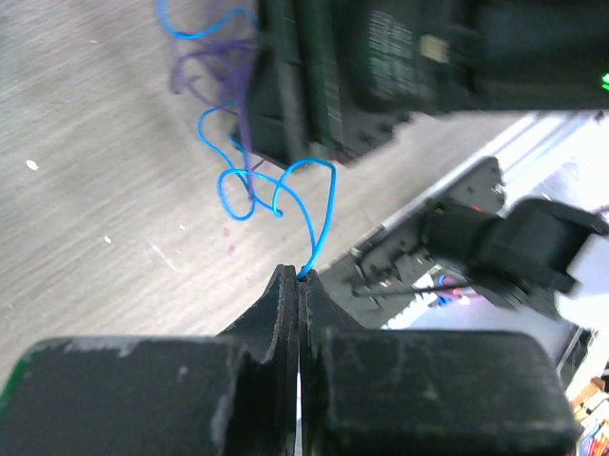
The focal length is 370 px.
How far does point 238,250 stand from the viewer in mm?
298

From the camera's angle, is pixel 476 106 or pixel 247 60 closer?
pixel 476 106

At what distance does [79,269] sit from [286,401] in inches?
9.37

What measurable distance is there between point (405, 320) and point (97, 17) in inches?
14.92

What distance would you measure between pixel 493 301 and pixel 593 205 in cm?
36.6

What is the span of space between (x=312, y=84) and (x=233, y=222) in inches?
6.00

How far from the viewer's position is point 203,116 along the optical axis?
25.8 centimetres

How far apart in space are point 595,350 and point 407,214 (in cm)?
56.7

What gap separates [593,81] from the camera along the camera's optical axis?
4.24 inches

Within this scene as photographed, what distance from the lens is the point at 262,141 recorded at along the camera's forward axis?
22.0 cm

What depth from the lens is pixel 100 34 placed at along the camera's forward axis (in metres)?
0.218

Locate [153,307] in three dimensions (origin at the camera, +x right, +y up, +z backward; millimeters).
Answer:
(-113, -58, -278)

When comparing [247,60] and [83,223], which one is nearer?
[83,223]

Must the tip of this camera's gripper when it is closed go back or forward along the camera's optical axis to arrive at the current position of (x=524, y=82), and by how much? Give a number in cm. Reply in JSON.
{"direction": "back", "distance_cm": 3.1}

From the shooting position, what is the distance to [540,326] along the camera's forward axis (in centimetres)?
56.3

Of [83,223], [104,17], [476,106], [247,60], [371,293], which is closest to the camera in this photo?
[476,106]

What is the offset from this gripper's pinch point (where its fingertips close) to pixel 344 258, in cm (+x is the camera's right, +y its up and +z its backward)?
(4.0, -0.9, -20.2)

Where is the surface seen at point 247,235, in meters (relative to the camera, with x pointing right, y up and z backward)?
(-0.046, -0.004, -0.298)

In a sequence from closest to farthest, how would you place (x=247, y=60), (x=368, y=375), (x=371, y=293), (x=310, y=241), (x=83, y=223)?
(x=368, y=375)
(x=83, y=223)
(x=247, y=60)
(x=310, y=241)
(x=371, y=293)

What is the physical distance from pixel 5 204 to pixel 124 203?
0.210 ft

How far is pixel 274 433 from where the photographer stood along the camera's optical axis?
0.210 feet

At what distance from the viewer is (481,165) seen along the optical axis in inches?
15.50

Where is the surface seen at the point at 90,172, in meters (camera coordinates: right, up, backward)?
(-0.136, 0.037, -0.235)

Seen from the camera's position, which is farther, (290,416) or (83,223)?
(83,223)

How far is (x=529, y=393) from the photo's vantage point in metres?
0.031

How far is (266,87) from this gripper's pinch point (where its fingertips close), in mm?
104

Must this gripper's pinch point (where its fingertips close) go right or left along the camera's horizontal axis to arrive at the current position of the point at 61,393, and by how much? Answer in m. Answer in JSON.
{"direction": "left", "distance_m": 0.017}
